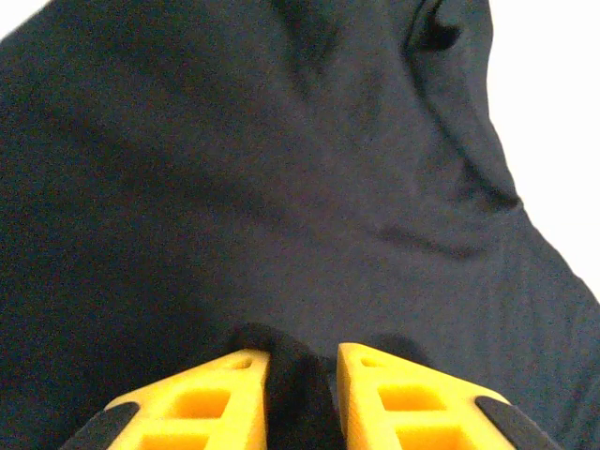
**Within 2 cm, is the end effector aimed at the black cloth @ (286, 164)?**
no

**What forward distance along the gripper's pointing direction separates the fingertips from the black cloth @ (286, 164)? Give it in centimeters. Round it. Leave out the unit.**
7

